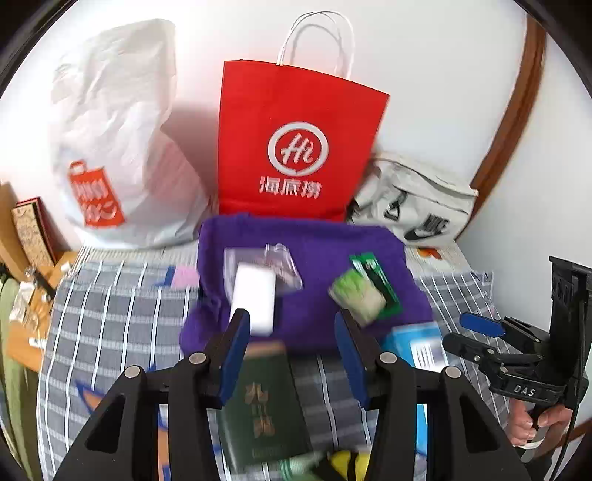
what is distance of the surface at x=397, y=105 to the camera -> 35.3 cm
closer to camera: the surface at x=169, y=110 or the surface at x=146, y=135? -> The surface at x=146, y=135
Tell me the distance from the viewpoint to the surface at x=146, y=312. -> 25.3 cm
